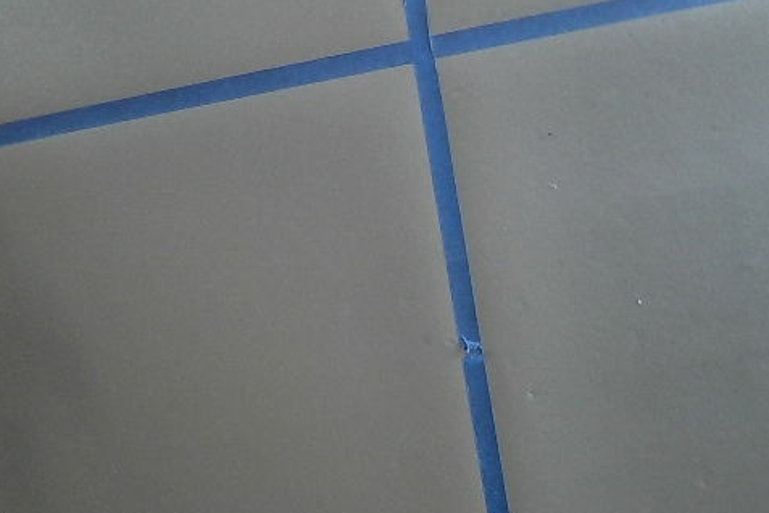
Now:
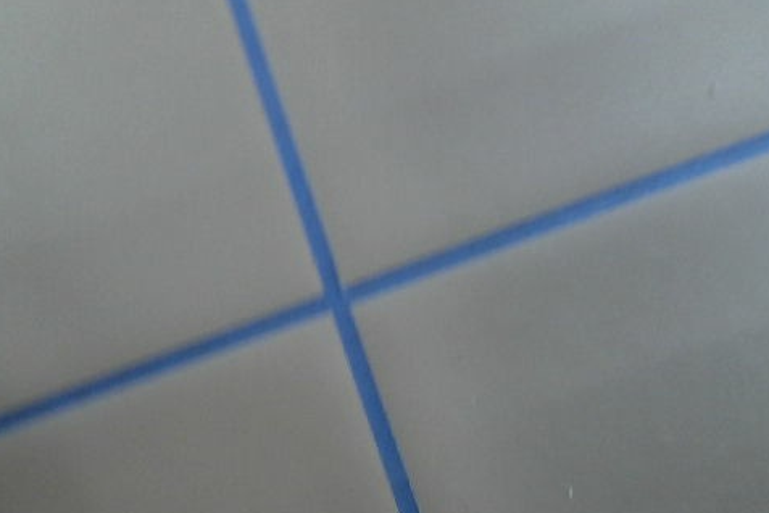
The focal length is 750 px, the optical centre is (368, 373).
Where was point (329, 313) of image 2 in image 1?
[411, 63]
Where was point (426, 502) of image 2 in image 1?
[482, 288]
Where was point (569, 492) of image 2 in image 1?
[636, 300]
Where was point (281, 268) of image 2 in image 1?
[365, 1]
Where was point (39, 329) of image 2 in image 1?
[83, 30]
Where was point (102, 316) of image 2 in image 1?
[156, 26]
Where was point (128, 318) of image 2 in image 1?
[185, 33]
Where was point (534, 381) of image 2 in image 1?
[623, 174]
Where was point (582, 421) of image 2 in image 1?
[666, 226]
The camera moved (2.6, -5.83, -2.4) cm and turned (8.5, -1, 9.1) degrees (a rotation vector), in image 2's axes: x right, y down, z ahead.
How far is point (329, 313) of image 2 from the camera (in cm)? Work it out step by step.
Same point in image 1: (411, 63)
Lens distortion: small
Without the rotation = (411, 63) rotated by (-8.5, 1, -9.1) degrees = (383, 182)
Disparity in y = 182 − 313 = -131 px
Pixels from centre = 182 − 373 = -191 px
Depth = (focal length × move down − pixels from centre × move ahead) ÷ disparity = (750 × (-5.83) − (-191) × (-2.4)) ÷ (-131) = (-4372.5 − 458.4) ÷ (-131) = -4830.9 ÷ (-131) = 36.9 cm
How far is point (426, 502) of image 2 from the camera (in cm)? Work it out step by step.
Same point in image 1: (482, 288)
Lens distortion: small
Without the rotation = (482, 288) rotated by (-8.5, 1, -9.1) degrees = (488, 381)
Disparity in y = 381 − 502 = -121 px
Pixels from centre = 381 − 373 = 8 px
Depth = (focal length × move down − pixels from centre × move ahead) ÷ disparity = (750 × (-5.83) − 8 × (-2.4)) ÷ (-121) = (-4372.5 − (-19.2)) ÷ (-121) = -4353.3 ÷ (-121) = 36.0 cm
